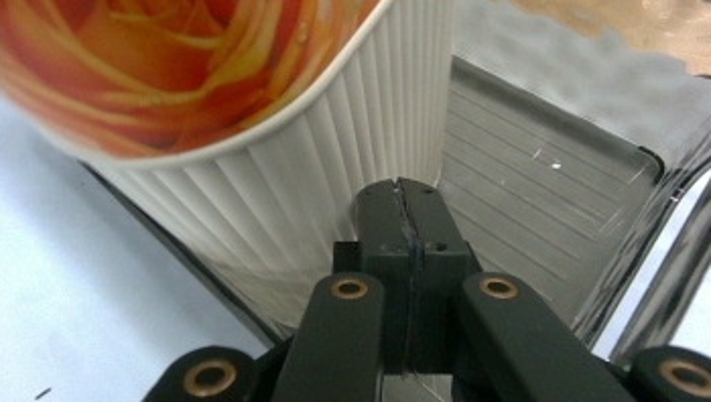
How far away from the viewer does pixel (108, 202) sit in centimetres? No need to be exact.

20

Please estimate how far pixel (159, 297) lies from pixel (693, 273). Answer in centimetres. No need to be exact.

17

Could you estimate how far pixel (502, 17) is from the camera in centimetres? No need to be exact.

18

